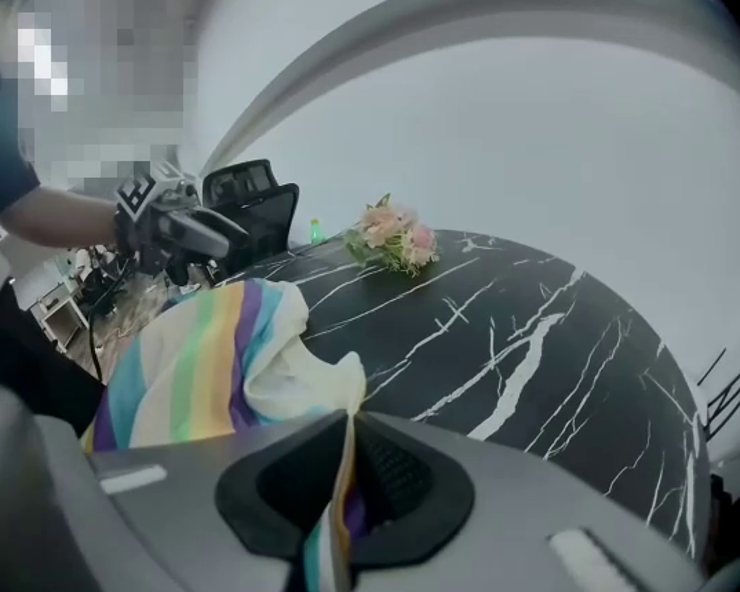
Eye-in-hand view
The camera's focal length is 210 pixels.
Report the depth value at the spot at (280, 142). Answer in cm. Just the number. 117.2
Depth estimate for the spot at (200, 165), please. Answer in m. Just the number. 2.123
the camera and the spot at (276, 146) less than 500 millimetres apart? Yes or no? No
